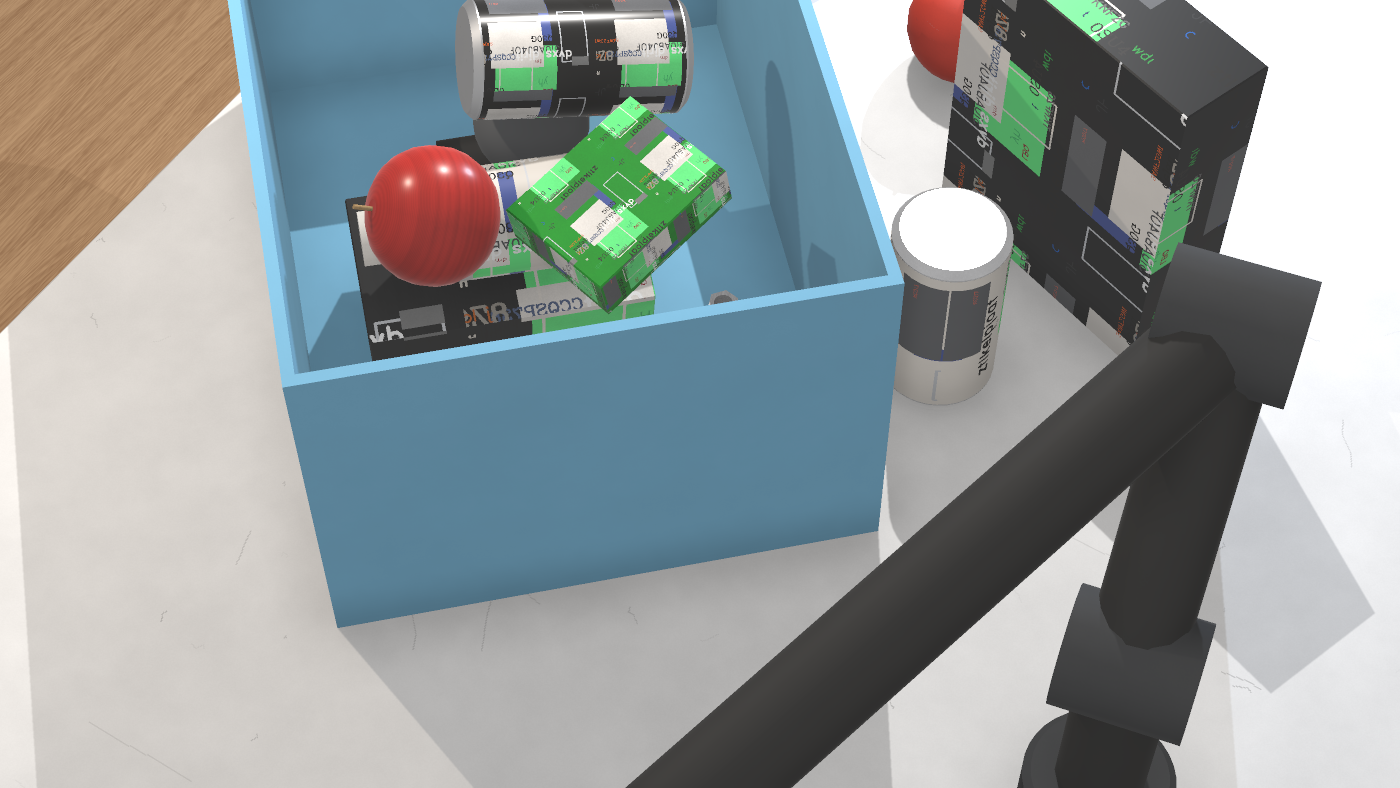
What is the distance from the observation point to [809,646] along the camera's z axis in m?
1.044

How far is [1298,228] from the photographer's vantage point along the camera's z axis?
1514 millimetres

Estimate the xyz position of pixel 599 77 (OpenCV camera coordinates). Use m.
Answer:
(-0.054, -0.171, 1.360)

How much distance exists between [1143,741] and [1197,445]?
6.50 inches

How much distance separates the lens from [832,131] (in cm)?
128.9

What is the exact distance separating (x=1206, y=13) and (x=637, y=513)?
559 millimetres

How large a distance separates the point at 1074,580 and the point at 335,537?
0.401 metres

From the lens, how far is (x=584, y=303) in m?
1.396

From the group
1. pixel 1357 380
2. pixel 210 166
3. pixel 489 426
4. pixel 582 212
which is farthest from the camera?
pixel 210 166

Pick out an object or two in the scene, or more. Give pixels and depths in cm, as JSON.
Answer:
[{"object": "box", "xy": [1102, 142], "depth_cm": 135.5}]

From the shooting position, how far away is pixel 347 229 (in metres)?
1.510

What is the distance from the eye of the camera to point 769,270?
1491mm

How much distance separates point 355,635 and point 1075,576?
392mm

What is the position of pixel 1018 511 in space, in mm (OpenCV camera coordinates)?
(134, 49, 1057)

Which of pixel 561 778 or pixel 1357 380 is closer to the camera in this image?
pixel 561 778

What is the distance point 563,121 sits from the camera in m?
1.415

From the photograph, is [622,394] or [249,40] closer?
[622,394]

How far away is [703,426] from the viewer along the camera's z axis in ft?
4.168
